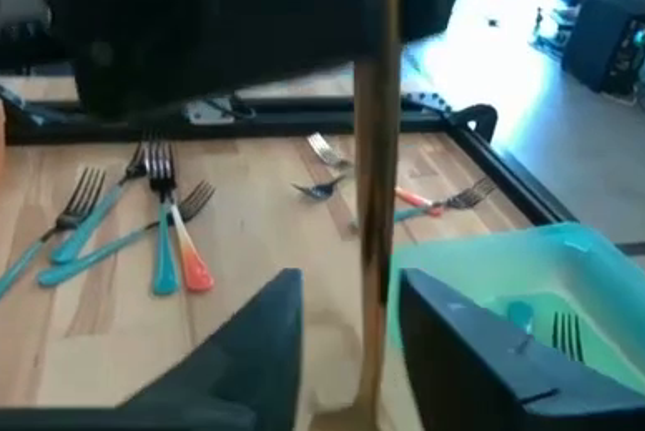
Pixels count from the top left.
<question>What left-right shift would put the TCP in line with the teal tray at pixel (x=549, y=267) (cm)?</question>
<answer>18.8 centimetres to the right.</answer>
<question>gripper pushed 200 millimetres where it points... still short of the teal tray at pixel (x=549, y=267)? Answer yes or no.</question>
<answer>Yes.</answer>
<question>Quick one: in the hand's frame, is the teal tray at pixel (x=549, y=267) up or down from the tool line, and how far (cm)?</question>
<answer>15.3 centimetres down.</answer>
